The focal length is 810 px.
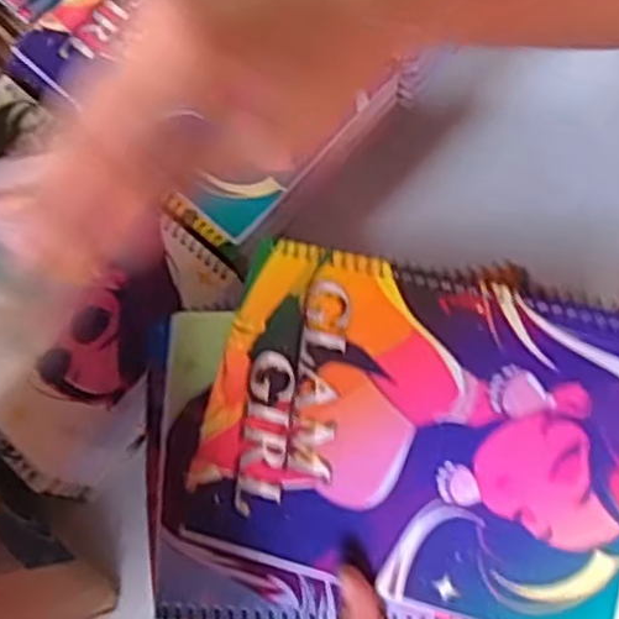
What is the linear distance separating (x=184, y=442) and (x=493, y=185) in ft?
0.860

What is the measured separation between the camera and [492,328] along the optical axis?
37.5 centimetres

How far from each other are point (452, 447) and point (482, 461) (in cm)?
1.4

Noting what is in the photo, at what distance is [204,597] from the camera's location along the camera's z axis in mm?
395

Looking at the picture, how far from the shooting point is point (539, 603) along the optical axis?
1.189ft

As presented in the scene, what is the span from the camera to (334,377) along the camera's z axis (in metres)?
0.387

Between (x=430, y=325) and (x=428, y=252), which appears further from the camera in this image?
(x=428, y=252)

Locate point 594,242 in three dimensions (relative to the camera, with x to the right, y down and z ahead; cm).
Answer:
(18.4, -4.3, 51.9)

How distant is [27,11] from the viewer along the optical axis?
51.4 cm

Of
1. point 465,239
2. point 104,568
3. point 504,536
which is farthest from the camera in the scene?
point 465,239

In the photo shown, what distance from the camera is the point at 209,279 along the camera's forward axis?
0.459m

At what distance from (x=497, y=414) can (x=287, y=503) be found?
10.5 cm

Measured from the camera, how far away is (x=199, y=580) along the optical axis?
0.397 metres

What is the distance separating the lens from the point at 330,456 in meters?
0.383

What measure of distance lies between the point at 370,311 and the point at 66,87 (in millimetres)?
248

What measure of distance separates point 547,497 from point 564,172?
23.3 centimetres

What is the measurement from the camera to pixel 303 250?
1.316ft

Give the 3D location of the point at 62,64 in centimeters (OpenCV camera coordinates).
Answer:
(-15.3, -15.2, 49.8)

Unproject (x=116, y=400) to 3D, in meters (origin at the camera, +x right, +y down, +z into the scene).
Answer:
(-0.105, 0.049, 0.449)

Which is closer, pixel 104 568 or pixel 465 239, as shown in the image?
pixel 104 568

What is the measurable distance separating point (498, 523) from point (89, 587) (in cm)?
22.6

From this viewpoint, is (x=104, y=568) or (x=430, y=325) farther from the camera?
(x=104, y=568)

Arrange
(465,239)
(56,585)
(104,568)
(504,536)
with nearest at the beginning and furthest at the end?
1. (504,536)
2. (56,585)
3. (104,568)
4. (465,239)
